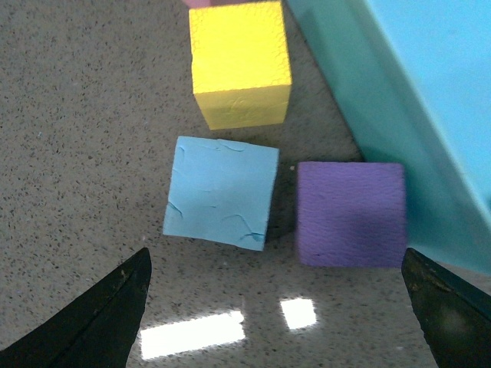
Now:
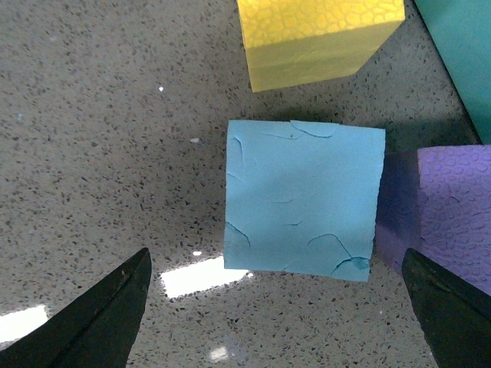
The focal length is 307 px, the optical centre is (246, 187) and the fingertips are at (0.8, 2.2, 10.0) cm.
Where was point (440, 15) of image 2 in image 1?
[338, 88]
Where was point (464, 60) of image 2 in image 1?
[354, 117]
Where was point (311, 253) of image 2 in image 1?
[224, 227]
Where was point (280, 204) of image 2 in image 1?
[205, 192]
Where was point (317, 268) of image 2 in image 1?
[226, 238]
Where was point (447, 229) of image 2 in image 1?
[316, 217]
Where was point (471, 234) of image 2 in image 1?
[332, 221]
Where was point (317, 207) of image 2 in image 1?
[230, 196]
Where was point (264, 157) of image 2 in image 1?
[198, 160]
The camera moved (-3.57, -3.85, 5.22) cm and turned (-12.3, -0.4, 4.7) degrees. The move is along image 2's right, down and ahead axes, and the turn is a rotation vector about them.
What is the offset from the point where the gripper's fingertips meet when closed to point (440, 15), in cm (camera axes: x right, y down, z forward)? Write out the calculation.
Same point in image 1: (338, 88)
Lens distortion: small
Corrected for the turn = (338, 88) rotated by (12.3, 0.4, -4.7) degrees = (338, 0)
Shift in x = 338 − 440 = -102 px
Pixels from centre = 338 − 246 = 92 px
Depth = (focal length × move right − pixels from centre × move ahead) / shift = (307 × (-3.57) − 92 × 5.22) / (-102) = (-1095.99 − 480.24) / (-102) = -1576.23 / (-102) = 15.5 cm
Right of the camera ≈ 10.0 cm
Down from the camera ≈ -8.8 cm
From the fingertips = (right, down, depth) − fingertips = (10.0, -8.8, 15.5) − (0.8, 2.2, 10.0) = (9.2, -11.0, 5.5) cm
Between the fingers? no
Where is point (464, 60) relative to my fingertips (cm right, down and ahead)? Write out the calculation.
Same point in image 1: (354, 117)
Lens distortion: small
Corrected for the turn = (354, 117) rotated by (12.3, 0.4, -4.7) degrees = (356, 33)
Shift in x = 356 − 464 = -108 px
Pixels from centre = 356 − 246 = 110 px
Depth = (focal length × move right − pixels from centre × move ahead) / shift = (307 × (-3.57) − 110 × 5.22) / (-108) = (-1095.99 − 574.2) / (-108) = -1670.19 / (-108) = 15.5 cm
Right of the camera ≈ 11.2 cm
Down from the camera ≈ -6.5 cm
From the fingertips = (right, down, depth) − fingertips = (11.2, -6.5, 15.5) − (0.8, 2.2, 10.0) = (10.4, -8.7, 5.5) cm
Between the fingers? no
